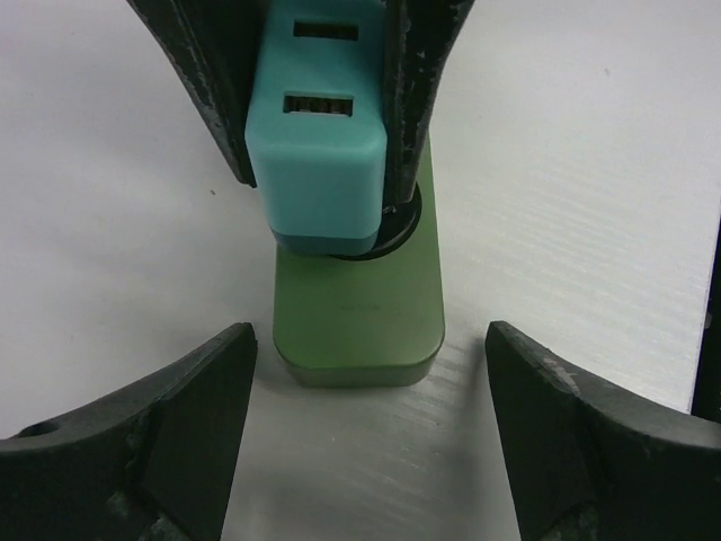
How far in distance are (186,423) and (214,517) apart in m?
0.031

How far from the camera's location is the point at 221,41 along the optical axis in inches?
3.09

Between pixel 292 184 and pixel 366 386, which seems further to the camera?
pixel 366 386

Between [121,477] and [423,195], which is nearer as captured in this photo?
[121,477]

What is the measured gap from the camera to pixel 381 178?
0.316ft

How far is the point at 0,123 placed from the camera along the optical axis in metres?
0.188

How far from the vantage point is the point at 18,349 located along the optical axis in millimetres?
156

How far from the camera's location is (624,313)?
15.6 cm

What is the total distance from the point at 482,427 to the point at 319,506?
0.053 m

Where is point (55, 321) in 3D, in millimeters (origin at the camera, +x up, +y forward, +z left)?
(-16, 159, 98)

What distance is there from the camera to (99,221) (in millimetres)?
172

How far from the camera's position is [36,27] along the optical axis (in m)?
0.206

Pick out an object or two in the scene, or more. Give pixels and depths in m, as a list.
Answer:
- green power strip [357,316]: 0.128 m
- white table [39,225]: 0.172 m

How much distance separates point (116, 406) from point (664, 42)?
23.7 centimetres

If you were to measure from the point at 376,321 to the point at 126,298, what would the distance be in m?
0.088

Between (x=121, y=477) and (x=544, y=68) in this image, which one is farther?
(x=544, y=68)

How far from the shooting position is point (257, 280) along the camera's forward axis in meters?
0.163

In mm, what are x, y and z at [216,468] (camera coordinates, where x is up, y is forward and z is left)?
(-46, 113, 33)
